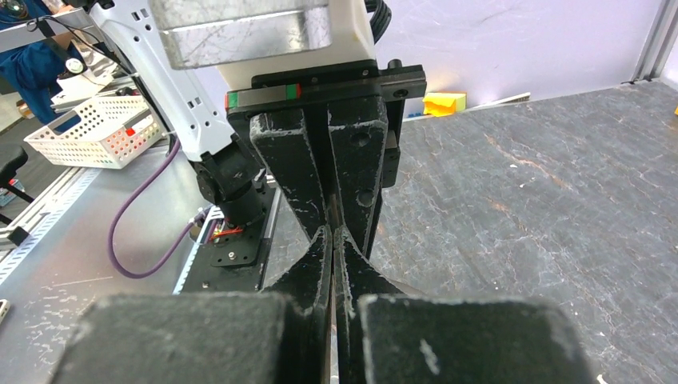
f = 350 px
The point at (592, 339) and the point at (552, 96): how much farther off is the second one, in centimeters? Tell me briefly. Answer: Around 34.5cm, I think.
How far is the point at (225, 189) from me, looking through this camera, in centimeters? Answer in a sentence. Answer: That's 47.0cm.
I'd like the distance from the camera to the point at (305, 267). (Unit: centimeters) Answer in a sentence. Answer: The point at (305, 267) sits about 9.7cm away.
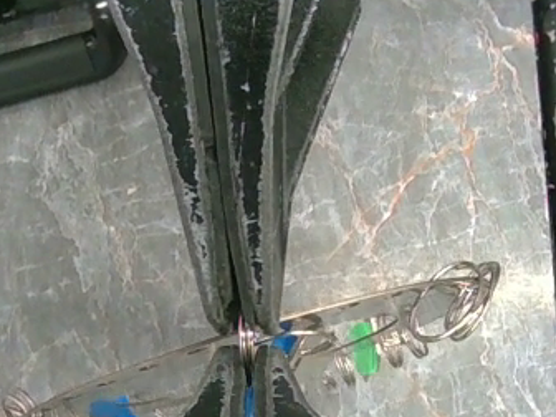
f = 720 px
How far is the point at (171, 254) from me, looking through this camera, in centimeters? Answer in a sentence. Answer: That's 38.0cm.
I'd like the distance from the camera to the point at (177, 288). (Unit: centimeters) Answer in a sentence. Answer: The point at (177, 288) sits about 37.4cm away.
